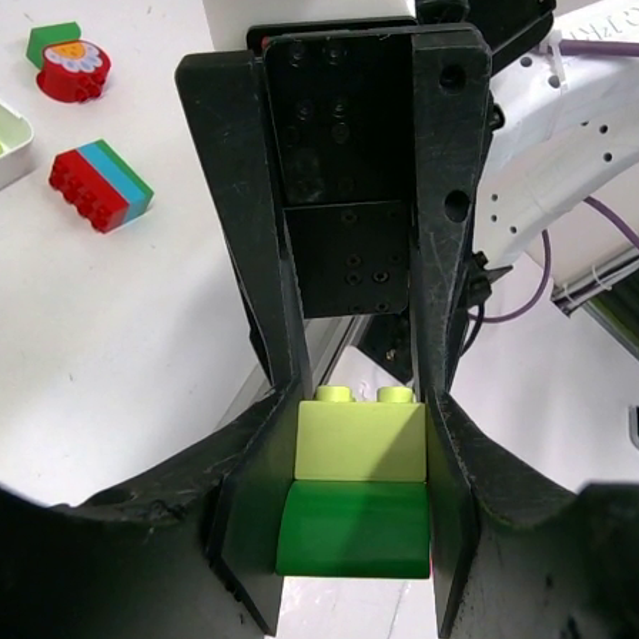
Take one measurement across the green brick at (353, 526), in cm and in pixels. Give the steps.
Real size ~ 2.0 cm
Endpoints: (352, 576), (354, 482)
Size in pixels = sqrt((354 - 352)**2 + (576 - 482)**2) = 94 px
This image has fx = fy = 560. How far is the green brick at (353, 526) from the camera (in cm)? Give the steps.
Distance from the camera = focal length * real size / size in pixels = 560 * 2.0 / 94 = 11.9 cm
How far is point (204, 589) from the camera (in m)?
0.068
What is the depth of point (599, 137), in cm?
43.8
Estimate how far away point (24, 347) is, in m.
0.397
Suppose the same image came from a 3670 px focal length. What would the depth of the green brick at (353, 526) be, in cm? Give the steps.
Distance from the camera = focal length * real size / size in pixels = 3670 * 2.0 / 94 = 78.1 cm
